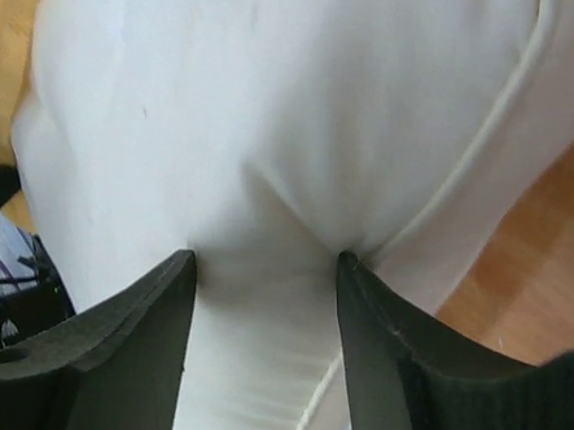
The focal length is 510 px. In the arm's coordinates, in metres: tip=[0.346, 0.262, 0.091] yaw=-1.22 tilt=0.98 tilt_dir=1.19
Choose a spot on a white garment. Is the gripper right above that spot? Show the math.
White garment: pixel (285, 79)
Where the gripper would land: (264, 264)
Offset right in the picture ≈ 0.012 m
Offset up in the picture ≈ 0.054 m
Picture right, in the arm's axes = (cos(yaw), sin(yaw)) = (cos(-1.22), sin(-1.22)) = (0.344, -0.939)
Picture up, in the arm's axes = (-sin(yaw), cos(yaw)) = (0.939, 0.344)
Move = offset right × picture right + offset up × picture up = 0.012 × (0.344, -0.939) + 0.054 × (0.939, 0.344) = (0.055, 0.007) m
Target = tip + move = (0.346, 0.262) + (0.055, 0.007) = (0.401, 0.269) m
Length of the move = √(0.055² + 0.007²) = 0.055 m
Lined up (within 0.02 m)? 0.055 ≥ 0.02, so no
